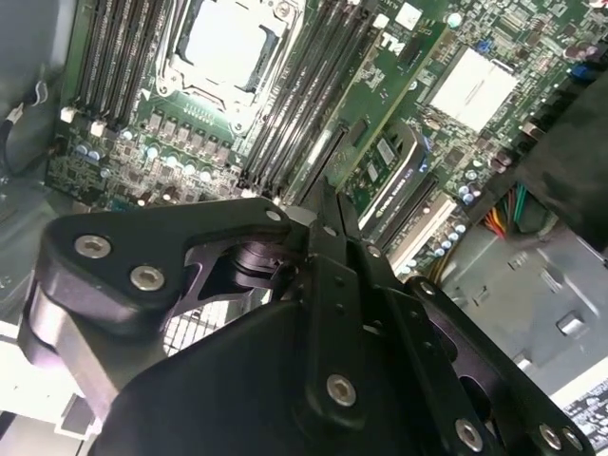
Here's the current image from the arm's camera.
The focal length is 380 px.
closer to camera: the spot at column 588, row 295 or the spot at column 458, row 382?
the spot at column 458, row 382
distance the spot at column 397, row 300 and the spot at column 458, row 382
26 mm
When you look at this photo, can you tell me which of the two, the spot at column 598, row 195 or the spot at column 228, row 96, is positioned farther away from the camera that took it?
the spot at column 228, row 96
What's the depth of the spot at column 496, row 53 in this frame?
247 mm
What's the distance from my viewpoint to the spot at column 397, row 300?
100 mm
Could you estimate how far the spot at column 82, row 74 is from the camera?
250 mm
